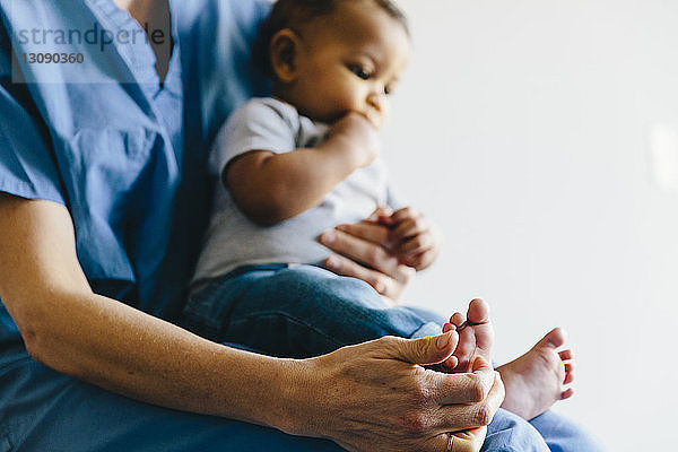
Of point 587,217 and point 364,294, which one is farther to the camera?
point 587,217

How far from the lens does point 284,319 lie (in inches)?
33.5

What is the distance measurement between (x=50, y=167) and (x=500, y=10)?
1.12m

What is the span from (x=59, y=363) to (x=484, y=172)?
3.44ft

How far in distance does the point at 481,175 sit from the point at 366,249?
593 millimetres

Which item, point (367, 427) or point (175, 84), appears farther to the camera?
point (175, 84)

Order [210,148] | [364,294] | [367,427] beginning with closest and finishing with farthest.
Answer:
[367,427], [364,294], [210,148]

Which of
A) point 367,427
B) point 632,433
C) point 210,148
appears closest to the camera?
point 367,427

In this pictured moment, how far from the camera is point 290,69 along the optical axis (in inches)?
45.9

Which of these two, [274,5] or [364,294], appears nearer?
[364,294]

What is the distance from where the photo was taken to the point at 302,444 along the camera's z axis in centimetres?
68

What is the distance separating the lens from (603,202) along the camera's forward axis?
160 cm

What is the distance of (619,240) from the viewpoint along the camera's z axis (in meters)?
1.58

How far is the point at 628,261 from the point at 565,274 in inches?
5.5

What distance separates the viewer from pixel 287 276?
2.92 ft

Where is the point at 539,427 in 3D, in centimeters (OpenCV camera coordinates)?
(22, 22, 85)

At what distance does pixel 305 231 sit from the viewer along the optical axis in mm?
1021

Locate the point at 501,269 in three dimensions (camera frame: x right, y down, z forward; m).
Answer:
(0.32, 0.09, 1.53)

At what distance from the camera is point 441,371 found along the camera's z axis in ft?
2.35

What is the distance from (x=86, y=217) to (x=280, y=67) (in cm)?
43

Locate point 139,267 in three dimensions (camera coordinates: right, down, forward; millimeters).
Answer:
(-246, 51, 955)

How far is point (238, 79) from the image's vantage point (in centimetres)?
116

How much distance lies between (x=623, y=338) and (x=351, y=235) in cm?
74
